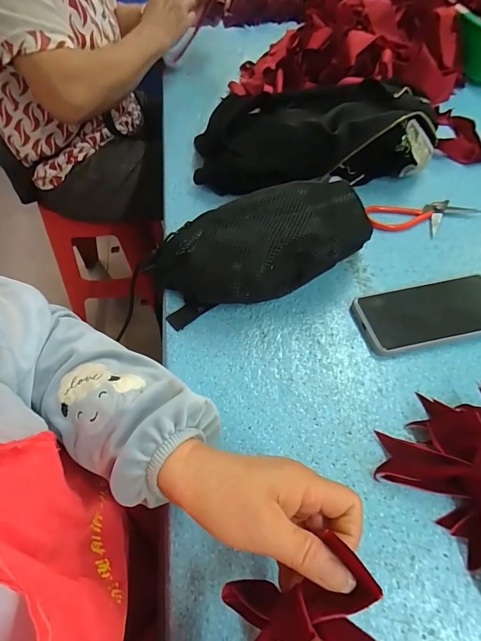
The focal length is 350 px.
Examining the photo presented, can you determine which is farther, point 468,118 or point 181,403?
point 468,118

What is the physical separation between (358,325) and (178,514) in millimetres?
273

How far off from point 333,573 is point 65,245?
0.983m

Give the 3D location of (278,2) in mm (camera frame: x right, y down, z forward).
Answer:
(88, -795, 950)

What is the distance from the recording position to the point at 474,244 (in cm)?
49.3

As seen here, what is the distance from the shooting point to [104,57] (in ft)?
1.853

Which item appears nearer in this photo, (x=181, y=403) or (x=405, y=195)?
(x=181, y=403)

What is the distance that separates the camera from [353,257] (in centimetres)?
47.2

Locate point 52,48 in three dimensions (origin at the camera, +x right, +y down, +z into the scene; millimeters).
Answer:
(-273, -388, 511)

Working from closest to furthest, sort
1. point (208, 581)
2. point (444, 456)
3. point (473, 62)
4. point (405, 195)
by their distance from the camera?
point (208, 581), point (444, 456), point (405, 195), point (473, 62)

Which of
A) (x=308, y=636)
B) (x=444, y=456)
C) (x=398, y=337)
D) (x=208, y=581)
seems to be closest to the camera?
(x=308, y=636)

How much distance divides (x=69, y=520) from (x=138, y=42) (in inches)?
27.74

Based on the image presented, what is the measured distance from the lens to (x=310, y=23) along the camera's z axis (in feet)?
2.312

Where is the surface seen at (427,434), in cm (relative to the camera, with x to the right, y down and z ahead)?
(17.1, 10.9, 33.7)

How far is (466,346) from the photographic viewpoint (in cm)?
40.2

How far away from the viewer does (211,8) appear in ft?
2.379

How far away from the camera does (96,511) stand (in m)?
0.287

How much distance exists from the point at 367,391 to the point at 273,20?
100.9 centimetres

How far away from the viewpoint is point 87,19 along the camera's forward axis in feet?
1.986

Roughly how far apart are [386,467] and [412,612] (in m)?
0.101

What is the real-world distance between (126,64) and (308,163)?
0.340 m

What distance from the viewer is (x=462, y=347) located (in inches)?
15.73

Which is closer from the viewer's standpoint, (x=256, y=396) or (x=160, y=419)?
(x=160, y=419)
